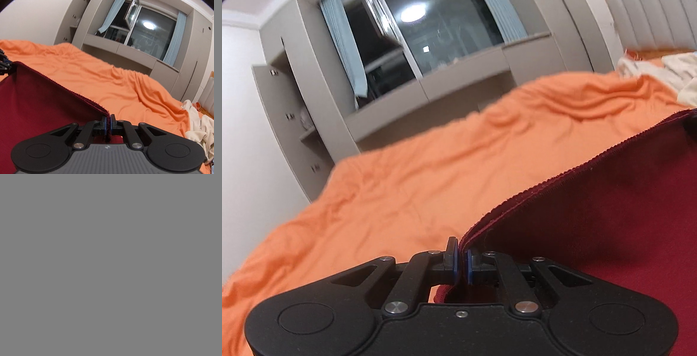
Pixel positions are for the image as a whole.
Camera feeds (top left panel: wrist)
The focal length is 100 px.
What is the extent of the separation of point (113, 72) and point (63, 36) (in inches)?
67.73

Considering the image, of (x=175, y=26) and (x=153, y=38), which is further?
(x=153, y=38)

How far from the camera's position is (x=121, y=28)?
198.5cm

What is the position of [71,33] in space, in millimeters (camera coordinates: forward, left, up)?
(1862, 832, 1358)

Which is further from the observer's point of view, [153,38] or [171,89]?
[153,38]

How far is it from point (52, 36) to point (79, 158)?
6.908 ft

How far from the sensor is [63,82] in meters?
0.454

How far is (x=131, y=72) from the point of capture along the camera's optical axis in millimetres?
779

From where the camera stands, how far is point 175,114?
519 millimetres

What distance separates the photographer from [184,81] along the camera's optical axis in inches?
52.25

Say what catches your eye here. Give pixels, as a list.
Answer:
- window (147,31)

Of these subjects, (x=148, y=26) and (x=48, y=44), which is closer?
(x=48, y=44)

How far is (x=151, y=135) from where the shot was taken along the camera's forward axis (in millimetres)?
65

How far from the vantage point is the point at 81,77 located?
62.3 cm

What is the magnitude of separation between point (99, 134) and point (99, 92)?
415 mm

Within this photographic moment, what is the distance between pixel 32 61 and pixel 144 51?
232.2cm

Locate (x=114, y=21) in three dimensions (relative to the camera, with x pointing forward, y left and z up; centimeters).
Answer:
(192.0, -15.5, 169.4)

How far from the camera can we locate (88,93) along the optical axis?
453 mm
